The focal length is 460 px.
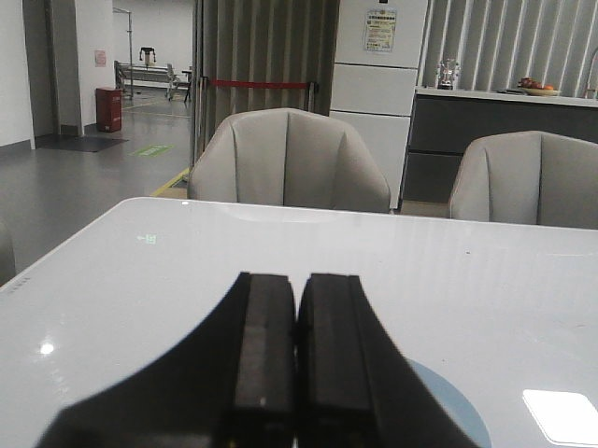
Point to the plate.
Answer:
(453,410)

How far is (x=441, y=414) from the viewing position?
0.07 m

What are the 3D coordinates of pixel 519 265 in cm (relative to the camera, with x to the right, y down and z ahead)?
(33.4, 9.5, 70.3)

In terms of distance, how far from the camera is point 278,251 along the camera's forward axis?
27.42 inches

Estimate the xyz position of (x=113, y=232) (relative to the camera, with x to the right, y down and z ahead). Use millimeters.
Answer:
(-294, 47, 726)

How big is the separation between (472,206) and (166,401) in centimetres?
103.5

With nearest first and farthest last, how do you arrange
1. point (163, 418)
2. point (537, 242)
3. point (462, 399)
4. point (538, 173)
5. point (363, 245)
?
point (163, 418), point (462, 399), point (363, 245), point (537, 242), point (538, 173)

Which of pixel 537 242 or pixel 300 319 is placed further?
pixel 537 242

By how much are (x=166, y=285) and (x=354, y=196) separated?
64.5 cm

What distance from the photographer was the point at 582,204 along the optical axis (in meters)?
1.08

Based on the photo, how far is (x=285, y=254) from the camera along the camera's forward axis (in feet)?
2.25

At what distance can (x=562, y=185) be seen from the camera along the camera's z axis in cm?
108.9

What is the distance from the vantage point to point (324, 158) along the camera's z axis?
1168mm

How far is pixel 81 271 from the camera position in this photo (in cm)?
59.3

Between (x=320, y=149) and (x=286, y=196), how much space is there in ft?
0.50

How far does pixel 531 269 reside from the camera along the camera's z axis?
69.4 cm

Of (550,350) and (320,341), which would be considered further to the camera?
(550,350)
